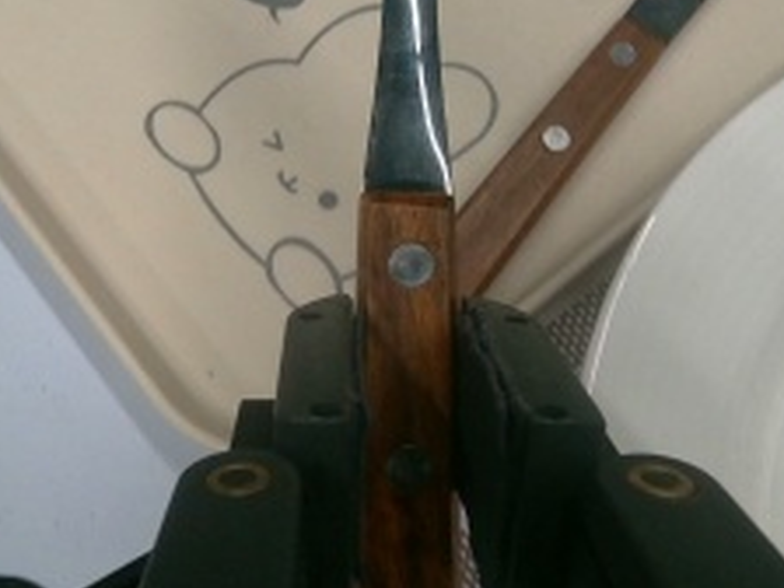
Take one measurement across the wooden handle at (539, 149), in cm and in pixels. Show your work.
Actual span ≈ 1.2 cm
Endpoints: (523, 138), (568, 171)
Apparent span = sqrt((568 - 523)^2 + (171 - 138)^2) = 56 px
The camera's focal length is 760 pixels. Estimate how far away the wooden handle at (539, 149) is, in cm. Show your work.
Distance from the camera = focal length * actual span / apparent span = 760 * 1.2 / 56 = 16.3 cm
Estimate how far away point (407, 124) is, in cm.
9.7
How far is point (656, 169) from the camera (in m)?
0.171
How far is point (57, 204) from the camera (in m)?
0.178
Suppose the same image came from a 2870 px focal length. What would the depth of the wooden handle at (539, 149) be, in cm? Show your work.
Distance from the camera = focal length * actual span / apparent span = 2870 * 1.2 / 56 = 61.5 cm
